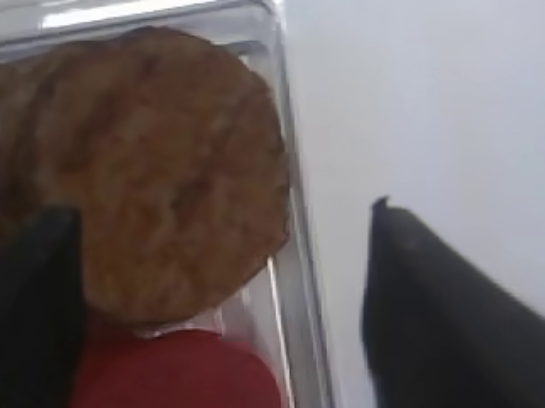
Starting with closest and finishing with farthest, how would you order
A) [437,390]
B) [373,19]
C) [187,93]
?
1. [437,390]
2. [187,93]
3. [373,19]

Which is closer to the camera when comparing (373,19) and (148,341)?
(148,341)

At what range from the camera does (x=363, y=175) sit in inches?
11.62

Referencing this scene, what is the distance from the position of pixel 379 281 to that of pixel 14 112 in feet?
0.51

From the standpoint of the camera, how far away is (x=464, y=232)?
0.29m

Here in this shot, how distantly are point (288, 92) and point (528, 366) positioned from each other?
0.20 meters

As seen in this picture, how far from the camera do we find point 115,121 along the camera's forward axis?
23.8 cm

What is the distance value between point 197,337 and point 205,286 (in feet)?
0.06

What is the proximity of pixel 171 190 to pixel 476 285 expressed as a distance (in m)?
0.17

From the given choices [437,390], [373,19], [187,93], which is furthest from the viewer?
[373,19]

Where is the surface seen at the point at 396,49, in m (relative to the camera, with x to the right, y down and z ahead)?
(0.044, -0.054, 0.291)

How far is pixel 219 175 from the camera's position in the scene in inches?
10.27

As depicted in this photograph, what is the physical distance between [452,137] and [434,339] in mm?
208

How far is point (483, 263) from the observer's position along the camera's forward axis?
0.968 ft

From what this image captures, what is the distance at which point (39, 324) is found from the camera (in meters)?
0.10

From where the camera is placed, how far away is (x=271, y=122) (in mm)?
264

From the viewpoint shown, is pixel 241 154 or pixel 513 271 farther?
pixel 513 271

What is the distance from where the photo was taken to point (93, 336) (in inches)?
10.15

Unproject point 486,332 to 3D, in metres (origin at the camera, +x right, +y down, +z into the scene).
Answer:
(0.021, 0.012, 0.086)

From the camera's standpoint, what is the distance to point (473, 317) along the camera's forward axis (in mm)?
89

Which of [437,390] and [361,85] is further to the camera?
[361,85]

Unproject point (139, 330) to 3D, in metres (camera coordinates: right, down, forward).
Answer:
(-0.041, 0.038, 0.257)

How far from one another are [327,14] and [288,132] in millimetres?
49
